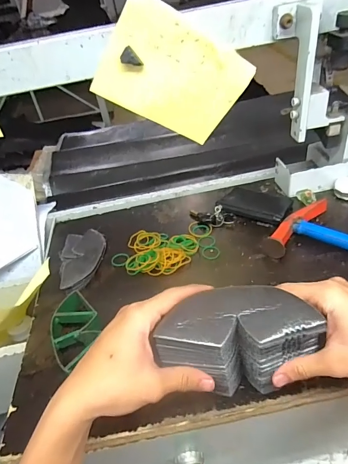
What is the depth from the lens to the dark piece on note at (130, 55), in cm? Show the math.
Opposite edges: (120, 61), (142, 61)
Physical span across the line of sight ≈ 3.1 cm
Span in pixels = 142 - 120 = 22 px
Focal length ≈ 340 px
Depth = focal length · physical span / span in pixels = 340 · 3.1 / 22 = 47.9 cm
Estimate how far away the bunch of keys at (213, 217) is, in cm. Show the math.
Opposite edges: (189, 212), (235, 219)
Physical span across the line of sight ≈ 7.9 cm
Span in pixels = √((235 - 189)² + (219 - 212)²) = 47 px
Depth = focal length · physical span / span in pixels = 340 · 7.9 / 47 = 57.1 cm
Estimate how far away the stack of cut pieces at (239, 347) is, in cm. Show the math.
Opposite edges: (153, 345), (326, 330)
Physical span across the line of sight ≈ 16.6 cm
Span in pixels = √((326 - 153)² + (345 - 330)²) = 174 px
Depth = focal length · physical span / span in pixels = 340 · 16.6 / 174 = 32.4 cm
